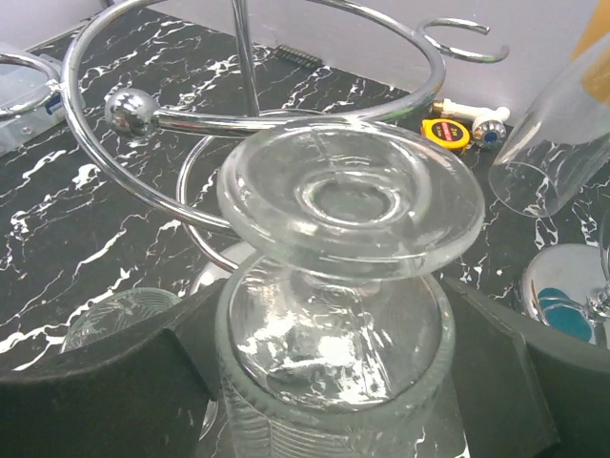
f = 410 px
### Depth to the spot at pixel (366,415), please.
Relative to the camera, the spot at pixel (366,415) sits at a depth of 4 inches.

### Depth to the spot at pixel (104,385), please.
Relative to the camera, the spot at pixel (104,385) sits at a depth of 3 inches.

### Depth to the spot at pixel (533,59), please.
Relative to the camera, the spot at pixel (533,59) sits at a depth of 19 inches.

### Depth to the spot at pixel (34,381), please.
Relative to the camera, the spot at pixel (34,381) sits at a depth of 2 inches.

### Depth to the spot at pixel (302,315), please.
Relative to the camera, the spot at pixel (302,315) sits at a depth of 4 inches.

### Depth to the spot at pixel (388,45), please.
Relative to the camera, the spot at pixel (388,45) sits at a depth of 22 inches.

